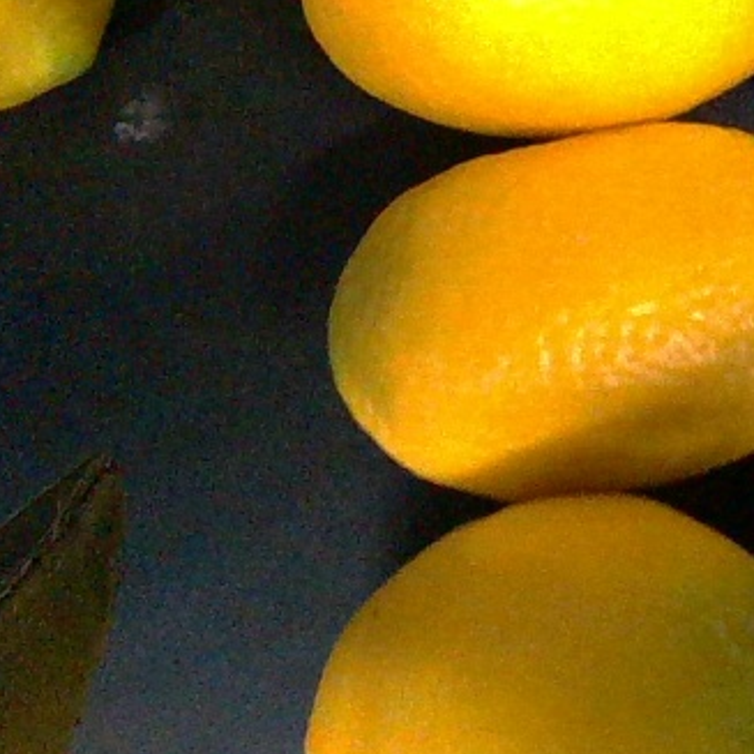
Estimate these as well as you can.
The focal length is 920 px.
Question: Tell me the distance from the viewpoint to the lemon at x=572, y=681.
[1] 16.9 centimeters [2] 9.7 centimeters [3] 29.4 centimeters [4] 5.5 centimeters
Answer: [2]

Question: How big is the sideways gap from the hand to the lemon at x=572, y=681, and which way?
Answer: right by 0.8 centimeters

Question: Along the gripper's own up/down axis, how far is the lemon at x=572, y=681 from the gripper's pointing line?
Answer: down by 1.5 centimeters

